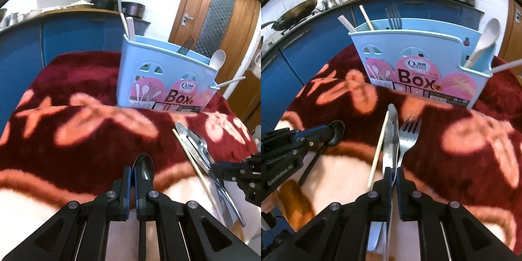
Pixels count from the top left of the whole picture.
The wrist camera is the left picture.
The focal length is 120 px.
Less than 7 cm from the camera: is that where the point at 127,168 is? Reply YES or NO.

NO

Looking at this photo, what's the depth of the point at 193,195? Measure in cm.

about 11.8 cm

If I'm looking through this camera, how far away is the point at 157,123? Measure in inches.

about 7.2 in

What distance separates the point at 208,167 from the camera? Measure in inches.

about 5.4 in

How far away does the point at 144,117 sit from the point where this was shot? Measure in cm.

about 18.5 cm

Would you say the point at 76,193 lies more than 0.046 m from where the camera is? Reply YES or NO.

YES

